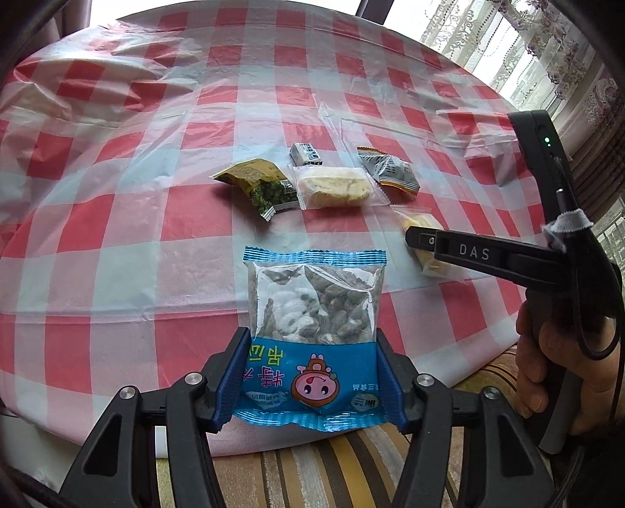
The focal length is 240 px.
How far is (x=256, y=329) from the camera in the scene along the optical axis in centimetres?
10.4

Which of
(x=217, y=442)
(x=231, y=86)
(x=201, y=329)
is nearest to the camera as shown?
(x=217, y=442)

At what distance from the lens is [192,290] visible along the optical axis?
0.476 ft

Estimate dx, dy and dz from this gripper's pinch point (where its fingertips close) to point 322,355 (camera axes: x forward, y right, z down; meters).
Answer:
(-0.032, 0.006, 0.001)

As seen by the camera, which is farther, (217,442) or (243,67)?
(243,67)

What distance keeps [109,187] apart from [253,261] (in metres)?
0.177

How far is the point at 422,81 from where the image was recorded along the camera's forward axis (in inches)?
13.80

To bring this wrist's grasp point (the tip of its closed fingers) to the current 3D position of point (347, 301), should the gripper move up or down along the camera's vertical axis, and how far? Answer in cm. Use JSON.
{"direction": "up", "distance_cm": 2.1}

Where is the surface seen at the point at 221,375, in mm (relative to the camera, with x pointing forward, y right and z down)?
(76, -31, 37)

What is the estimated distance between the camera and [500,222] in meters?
0.288

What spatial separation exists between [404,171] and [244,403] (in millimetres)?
242

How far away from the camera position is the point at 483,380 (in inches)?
5.75

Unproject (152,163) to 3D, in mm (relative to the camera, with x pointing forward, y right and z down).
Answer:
(181, -150, -104)

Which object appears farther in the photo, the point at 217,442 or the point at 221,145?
the point at 221,145

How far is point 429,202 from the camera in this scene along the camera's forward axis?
0.247 meters

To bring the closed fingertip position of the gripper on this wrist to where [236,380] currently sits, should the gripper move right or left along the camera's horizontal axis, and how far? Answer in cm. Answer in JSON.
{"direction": "left", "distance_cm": 2.8}

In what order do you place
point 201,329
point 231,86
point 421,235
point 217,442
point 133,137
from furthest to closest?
point 231,86
point 133,137
point 421,235
point 201,329
point 217,442

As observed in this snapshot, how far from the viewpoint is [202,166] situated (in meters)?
0.192

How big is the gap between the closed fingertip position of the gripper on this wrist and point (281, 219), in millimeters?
94

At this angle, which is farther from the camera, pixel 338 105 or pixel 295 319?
pixel 338 105

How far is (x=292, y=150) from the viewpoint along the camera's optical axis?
0.216 meters

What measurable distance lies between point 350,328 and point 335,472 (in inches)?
3.11

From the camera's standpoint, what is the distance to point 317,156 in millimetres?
210

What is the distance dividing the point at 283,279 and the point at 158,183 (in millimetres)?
156

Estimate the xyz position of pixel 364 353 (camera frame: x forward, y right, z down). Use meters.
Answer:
(0.098, 0.024, 0.035)

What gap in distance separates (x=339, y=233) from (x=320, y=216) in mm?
21

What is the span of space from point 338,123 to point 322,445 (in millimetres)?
339
